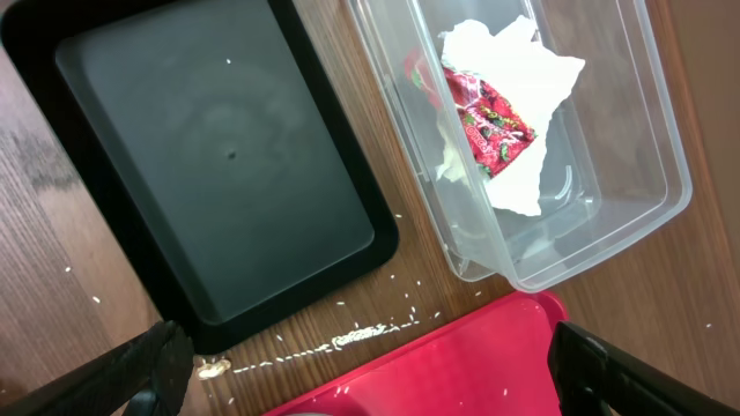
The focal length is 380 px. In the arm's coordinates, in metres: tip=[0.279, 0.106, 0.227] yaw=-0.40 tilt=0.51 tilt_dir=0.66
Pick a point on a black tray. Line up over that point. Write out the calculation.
Black tray: pixel (180, 87)
Spot straight below the gripper: (295, 243)
Offset right in the image ≈ -0.092 m
Offset up in the image ≈ 0.127 m
Image right, in the arm's axes = (cos(yaw), sin(yaw)) = (cos(-0.40), sin(-0.40)) = (0.921, -0.389)
Image up, in the arm's axes = (-sin(yaw), cos(yaw)) = (0.389, 0.921)
Move = offset right * image right + offset up * image up = -0.092 * (0.921, -0.389) + 0.127 * (0.389, 0.921) = (-0.035, 0.153) m
Goal = tip + move = (0.279, 0.106) + (-0.035, 0.153) = (0.244, 0.259) m
Distance to move = sqrt((-0.035)^2 + 0.153^2) = 0.157 m
Lined up before the move (within 0.02 m)? 0.157 >= 0.02, so no
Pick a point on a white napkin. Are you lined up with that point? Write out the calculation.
White napkin: pixel (533, 75)
Spot straight below the gripper: (295, 243)
Offset right in the image ≈ 0.207 m
Offset up in the image ≈ 0.153 m
Image right, in the arm's axes = (cos(yaw), sin(yaw)) = (cos(-0.40), sin(-0.40)) = (0.921, -0.389)
Image up, in the arm's axes = (-sin(yaw), cos(yaw)) = (0.389, 0.921)
Move = offset right * image right + offset up * image up = 0.207 * (0.921, -0.389) + 0.153 * (0.389, 0.921) = (0.250, 0.060) m
Goal = tip + move = (0.279, 0.106) + (0.250, 0.060) = (0.529, 0.166) m
Distance to move = sqrt(0.250^2 + 0.060^2) = 0.257 m
Lined up (within 0.02 m)? 0.257 >= 0.02, so no
